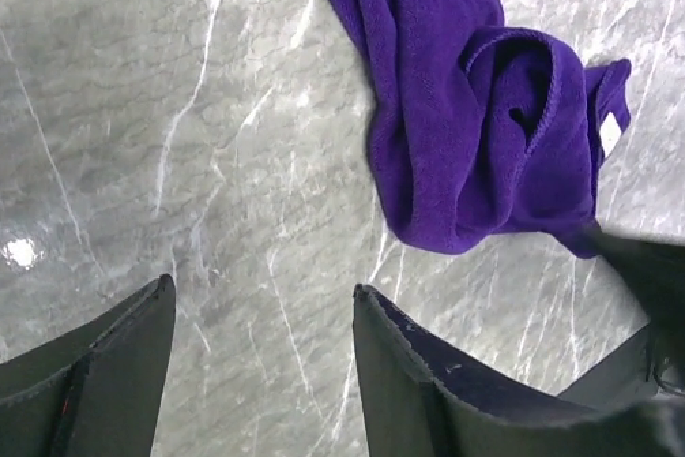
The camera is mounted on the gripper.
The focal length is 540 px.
Could you tell me how far to the left or right the small white tag is from the fingers?
right 27.0 centimetres
Should you shift left or right to be lined up with the purple towel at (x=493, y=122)?
right
Tell me the along-axis distance from the gripper's tips to the purple towel.
15.2 centimetres
How far in the gripper's pointing direction does the small white tag lie beyond the fingertips?
26.0 centimetres
